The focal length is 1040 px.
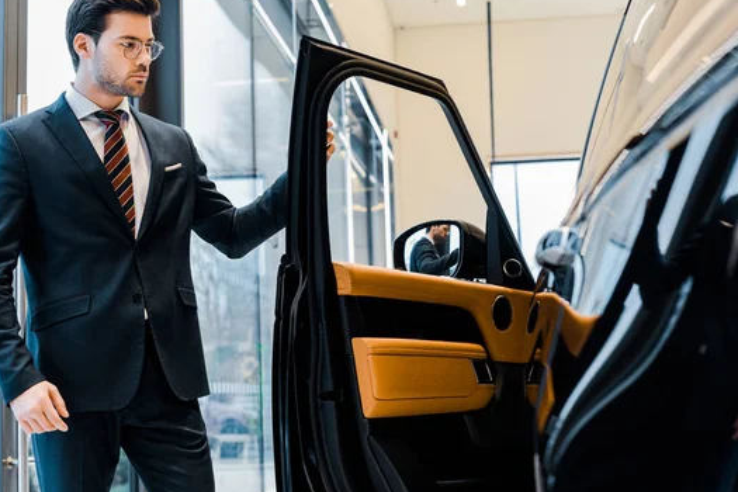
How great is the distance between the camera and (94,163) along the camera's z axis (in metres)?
1.73

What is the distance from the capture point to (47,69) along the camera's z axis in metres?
2.55

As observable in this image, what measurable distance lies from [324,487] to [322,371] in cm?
19

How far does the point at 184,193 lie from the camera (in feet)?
6.22

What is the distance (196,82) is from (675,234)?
2.72 m

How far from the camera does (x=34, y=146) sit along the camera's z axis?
170 cm

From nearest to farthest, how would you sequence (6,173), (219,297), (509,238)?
(6,173)
(509,238)
(219,297)

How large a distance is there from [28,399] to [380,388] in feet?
1.73

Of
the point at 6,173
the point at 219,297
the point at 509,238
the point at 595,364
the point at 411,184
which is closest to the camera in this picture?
the point at 595,364

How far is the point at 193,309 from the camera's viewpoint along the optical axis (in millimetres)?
1840

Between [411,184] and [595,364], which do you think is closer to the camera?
[595,364]

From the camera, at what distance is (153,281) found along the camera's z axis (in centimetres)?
176

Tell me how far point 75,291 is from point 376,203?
21.2 ft

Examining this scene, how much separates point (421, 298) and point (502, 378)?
224 mm

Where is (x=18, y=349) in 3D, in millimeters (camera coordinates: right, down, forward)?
(-529, 156, 1574)

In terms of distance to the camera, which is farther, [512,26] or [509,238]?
[512,26]

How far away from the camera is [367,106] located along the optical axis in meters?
7.33

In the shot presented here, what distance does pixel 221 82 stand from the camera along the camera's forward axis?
12.2 ft

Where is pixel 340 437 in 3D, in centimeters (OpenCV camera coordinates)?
(-4, 30, 164)

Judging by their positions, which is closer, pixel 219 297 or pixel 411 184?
pixel 219 297

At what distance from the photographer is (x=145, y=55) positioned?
184 centimetres

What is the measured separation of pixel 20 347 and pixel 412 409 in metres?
0.62

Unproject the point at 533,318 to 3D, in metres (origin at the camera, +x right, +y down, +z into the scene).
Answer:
(0.26, 0.11, 1.63)
